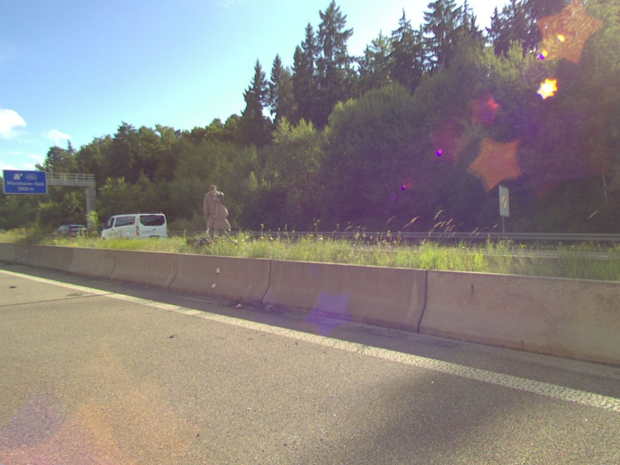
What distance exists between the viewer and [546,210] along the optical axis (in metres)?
27.5

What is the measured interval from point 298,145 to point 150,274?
2967 cm

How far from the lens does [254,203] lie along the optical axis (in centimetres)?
4517

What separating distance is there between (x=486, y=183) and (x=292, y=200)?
15.9 m

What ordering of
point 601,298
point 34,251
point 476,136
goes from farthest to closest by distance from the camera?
point 476,136 → point 34,251 → point 601,298

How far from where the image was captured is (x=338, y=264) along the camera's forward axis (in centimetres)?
783

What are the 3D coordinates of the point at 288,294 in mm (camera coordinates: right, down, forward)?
(-368, 1060, 8536)

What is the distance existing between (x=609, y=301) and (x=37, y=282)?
47.2 ft

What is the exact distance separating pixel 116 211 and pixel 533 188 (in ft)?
193

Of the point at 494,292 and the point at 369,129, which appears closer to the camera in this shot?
the point at 494,292

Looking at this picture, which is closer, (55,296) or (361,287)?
(361,287)

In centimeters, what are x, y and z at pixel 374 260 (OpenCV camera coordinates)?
(111, 47, 808)

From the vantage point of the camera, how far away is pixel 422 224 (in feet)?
106

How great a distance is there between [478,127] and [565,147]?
6.03 metres

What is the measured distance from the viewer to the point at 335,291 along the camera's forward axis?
7.82m

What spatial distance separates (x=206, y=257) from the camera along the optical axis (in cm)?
1068

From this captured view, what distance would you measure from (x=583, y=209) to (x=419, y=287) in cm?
2270

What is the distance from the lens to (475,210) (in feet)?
99.2

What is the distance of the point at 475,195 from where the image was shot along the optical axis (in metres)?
28.8

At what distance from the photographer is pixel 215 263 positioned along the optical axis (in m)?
10.5

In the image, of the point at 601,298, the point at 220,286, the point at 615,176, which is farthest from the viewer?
the point at 615,176

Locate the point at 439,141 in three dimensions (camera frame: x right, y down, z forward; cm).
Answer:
(817, -559, 2933)

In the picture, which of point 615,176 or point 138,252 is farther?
point 615,176
